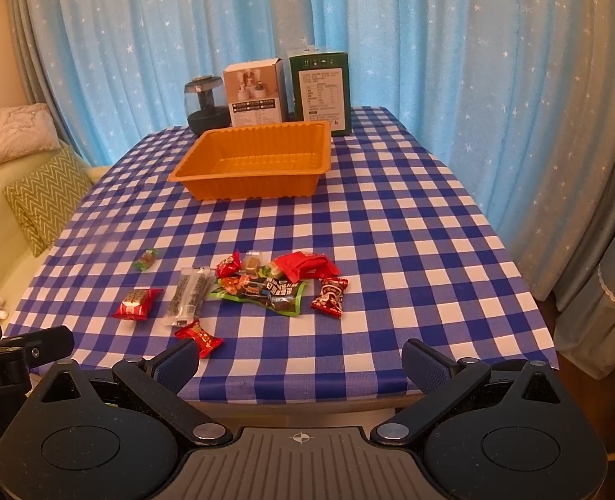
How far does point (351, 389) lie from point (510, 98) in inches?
39.31

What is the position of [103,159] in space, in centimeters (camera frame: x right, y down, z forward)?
(-106.1, -49.0, 133.8)

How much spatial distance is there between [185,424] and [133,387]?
0.022 metres

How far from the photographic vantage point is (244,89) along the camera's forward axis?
70.9 centimetres

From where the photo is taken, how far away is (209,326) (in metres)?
0.344

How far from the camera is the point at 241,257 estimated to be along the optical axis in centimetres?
43.0

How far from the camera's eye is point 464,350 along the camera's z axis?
0.290 meters

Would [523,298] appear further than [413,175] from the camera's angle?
No

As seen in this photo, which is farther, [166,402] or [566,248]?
[566,248]

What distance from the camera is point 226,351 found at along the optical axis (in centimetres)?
31.8

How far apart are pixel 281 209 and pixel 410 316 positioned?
0.277 meters

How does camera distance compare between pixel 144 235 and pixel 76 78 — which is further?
pixel 76 78

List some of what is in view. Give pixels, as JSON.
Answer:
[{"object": "small red candy", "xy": [199, 336]}]

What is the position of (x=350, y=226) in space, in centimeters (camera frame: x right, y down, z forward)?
(6.4, -3.5, 46.3)

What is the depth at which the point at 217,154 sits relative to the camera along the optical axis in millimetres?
651

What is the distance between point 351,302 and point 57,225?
1374 millimetres

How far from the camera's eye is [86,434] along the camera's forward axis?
0.044 meters

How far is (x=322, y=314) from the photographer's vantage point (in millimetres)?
346
